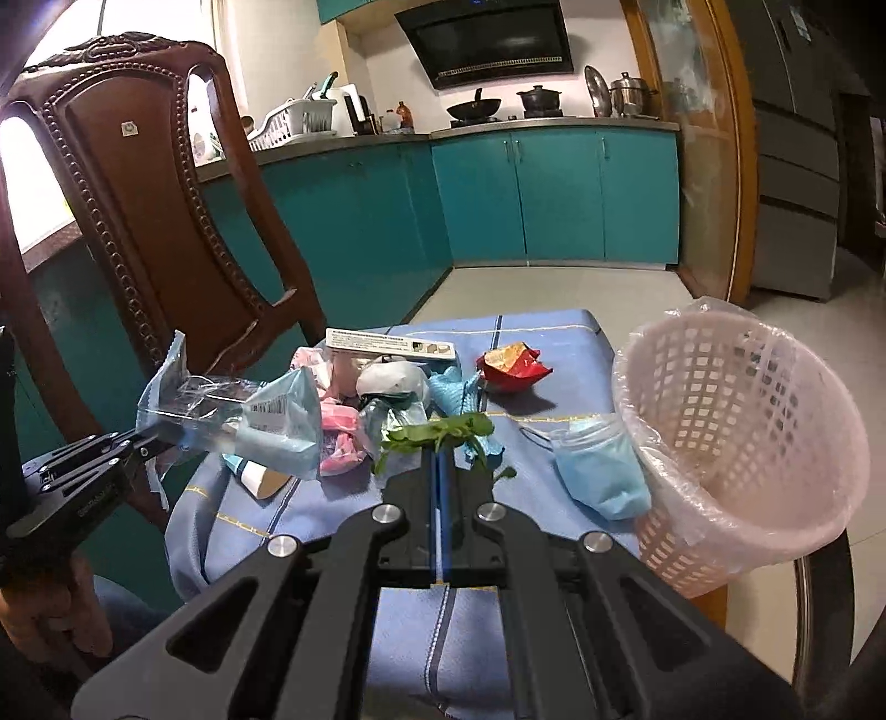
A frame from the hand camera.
A person stands in front of the camera, facing it. Which of their hands, left or right, is farther from the paper cup?
Left.
Were the wrist camera rolled upside down about its lens axis, would the red snack wrapper show up to the left or right of the paper cup?
Left.
If you counted objects on each side of the photo's vertical midline, which side's count, left or right, would include the blue face mask?
Right.
If the robot kept only the left half of the image, would the blue face mask still be visible?
No.
Suppose a radar at the camera lens pinged once. Would the echo off the red snack wrapper arrive after the echo off the blue face mask?
Yes.
